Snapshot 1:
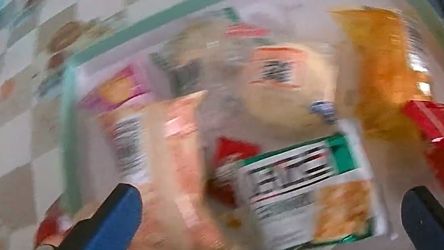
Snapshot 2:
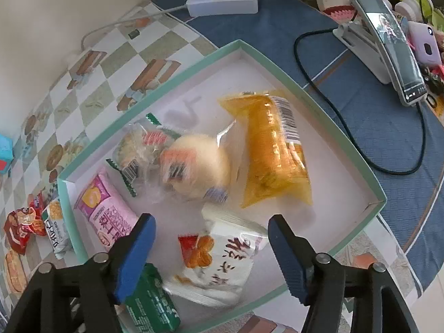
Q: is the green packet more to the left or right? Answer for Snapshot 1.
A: Right.
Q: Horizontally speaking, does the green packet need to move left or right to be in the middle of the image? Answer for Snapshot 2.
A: Right.
